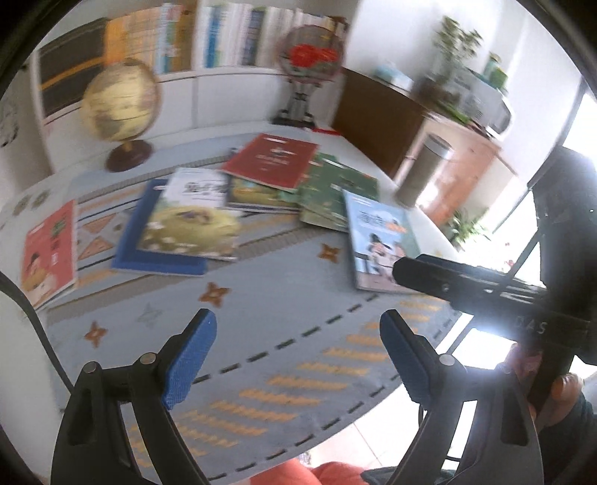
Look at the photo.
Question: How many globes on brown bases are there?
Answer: There is one globe on a brown base.

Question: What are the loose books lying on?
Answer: A table with a grey patterned cloth.

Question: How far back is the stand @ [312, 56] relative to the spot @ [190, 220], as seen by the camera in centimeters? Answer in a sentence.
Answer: The stand @ [312, 56] sits deeper in the scene than the spot @ [190, 220], by 14.8 centimetres.

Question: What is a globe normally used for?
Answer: It is used to look up places and learn geography.

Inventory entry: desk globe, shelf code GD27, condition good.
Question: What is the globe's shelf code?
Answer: The globe's shelf code is GD27.

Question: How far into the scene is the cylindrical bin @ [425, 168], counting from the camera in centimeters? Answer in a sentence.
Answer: Seen from the camera, the cylindrical bin @ [425, 168] lies at a depth of 44.8 centimetres.

